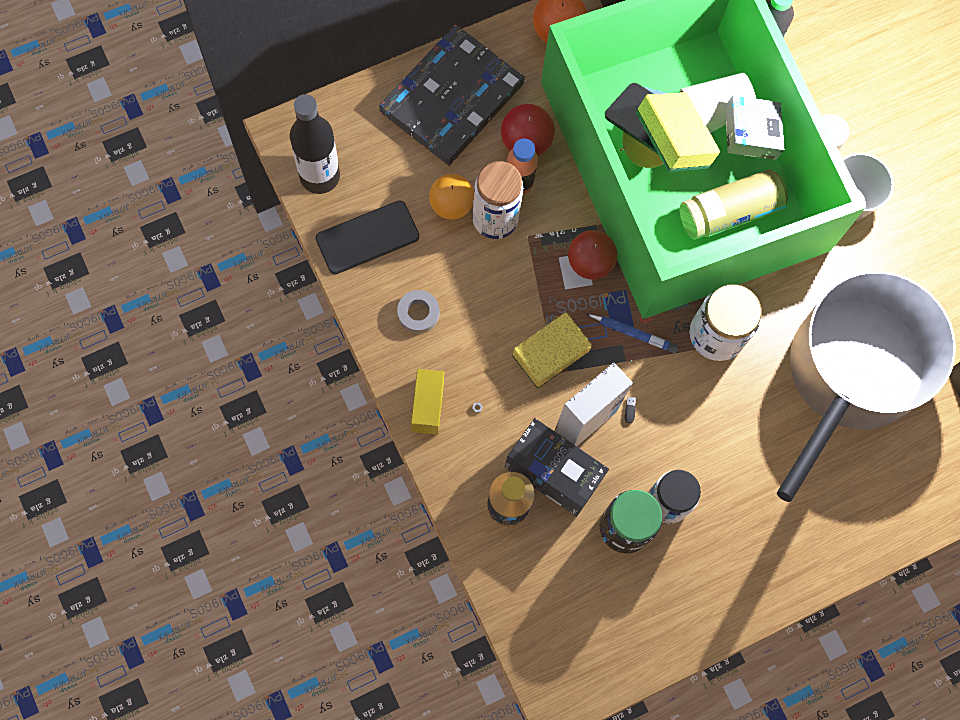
In camera coordinates, the point at (0, 591) has a depth of 2.50 m.
In camera coordinates, the box at (451, 94) has a depth of 2.02 m.
In camera coordinates, the block at (427, 401) has a depth of 1.86 m.
In camera coordinates, the pot at (867, 358) has a depth of 1.95 m.
In camera coordinates, the point at (540, 282) has a depth of 1.97 m.
In camera coordinates, the point at (109, 519) has a depth of 2.55 m.
The depth gap between the point at (572, 463) and the farther point at (77, 260) is 0.86 m.
